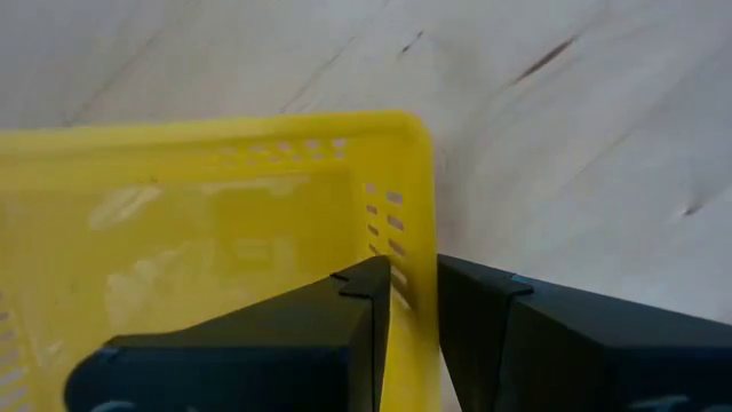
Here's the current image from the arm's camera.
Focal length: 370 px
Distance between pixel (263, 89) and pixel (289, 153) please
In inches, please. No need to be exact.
1 in
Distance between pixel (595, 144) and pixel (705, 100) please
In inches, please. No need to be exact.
2 in
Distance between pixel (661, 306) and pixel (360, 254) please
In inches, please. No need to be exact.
6 in
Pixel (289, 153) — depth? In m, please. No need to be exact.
0.13 m
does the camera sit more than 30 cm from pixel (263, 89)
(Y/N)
N
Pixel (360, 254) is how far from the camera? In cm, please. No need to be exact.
14 cm
